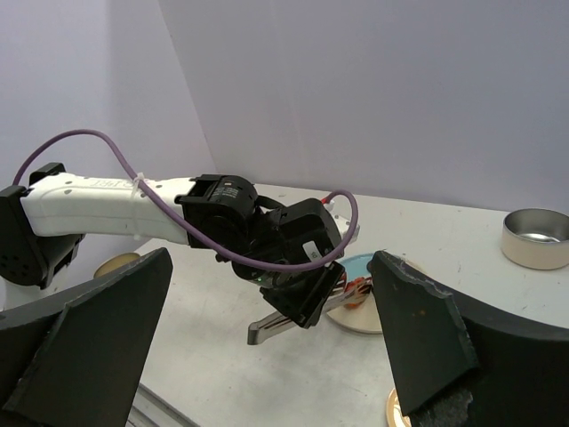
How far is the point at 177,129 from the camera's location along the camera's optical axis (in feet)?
3.710

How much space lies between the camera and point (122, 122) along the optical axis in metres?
0.979

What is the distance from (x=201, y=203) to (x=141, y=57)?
0.859 meters

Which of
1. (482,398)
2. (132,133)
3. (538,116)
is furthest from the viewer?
(132,133)

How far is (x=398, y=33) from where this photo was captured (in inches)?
28.56

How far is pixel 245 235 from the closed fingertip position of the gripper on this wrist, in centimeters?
20.9

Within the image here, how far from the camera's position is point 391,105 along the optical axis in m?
0.818

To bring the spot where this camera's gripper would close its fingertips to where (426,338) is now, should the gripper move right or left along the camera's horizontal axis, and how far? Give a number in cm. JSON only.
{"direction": "right", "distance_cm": 4.5}

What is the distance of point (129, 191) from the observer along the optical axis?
1.194ft

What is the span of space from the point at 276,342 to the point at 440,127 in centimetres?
58.5

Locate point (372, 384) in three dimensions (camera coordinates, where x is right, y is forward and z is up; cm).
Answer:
(13.0, 51.1, -24.5)

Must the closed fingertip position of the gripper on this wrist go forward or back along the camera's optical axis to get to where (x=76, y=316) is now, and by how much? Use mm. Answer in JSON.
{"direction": "back", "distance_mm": 67}

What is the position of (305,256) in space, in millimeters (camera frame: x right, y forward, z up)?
(22, 372, -40)

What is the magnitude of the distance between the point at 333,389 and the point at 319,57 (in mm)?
732

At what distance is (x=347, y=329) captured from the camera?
608mm

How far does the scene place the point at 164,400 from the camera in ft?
1.859

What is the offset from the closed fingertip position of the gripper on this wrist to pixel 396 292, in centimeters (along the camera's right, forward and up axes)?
(4.4, -3.1, -0.9)

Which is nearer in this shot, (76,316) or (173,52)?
(76,316)

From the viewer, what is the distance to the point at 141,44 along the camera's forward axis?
992 millimetres

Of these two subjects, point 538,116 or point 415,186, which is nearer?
point 538,116

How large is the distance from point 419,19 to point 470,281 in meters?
0.523

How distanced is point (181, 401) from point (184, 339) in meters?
0.134

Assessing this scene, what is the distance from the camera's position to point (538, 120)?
2.199 feet

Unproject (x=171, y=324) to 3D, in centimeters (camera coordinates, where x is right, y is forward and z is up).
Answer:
(-23.5, 71.8, -21.8)

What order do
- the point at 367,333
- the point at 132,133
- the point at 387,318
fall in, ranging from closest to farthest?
the point at 387,318, the point at 367,333, the point at 132,133

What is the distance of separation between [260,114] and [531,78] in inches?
26.54

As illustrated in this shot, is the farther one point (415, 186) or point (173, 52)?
point (173, 52)
